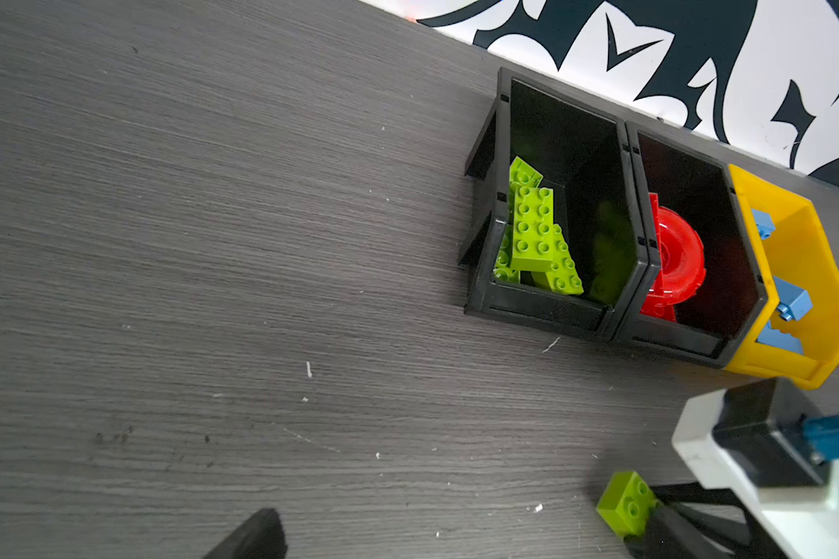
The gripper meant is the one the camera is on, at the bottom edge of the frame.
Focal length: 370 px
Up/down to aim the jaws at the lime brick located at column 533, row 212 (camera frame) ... up
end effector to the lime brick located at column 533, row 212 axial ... 9 inches
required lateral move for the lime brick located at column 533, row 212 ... right
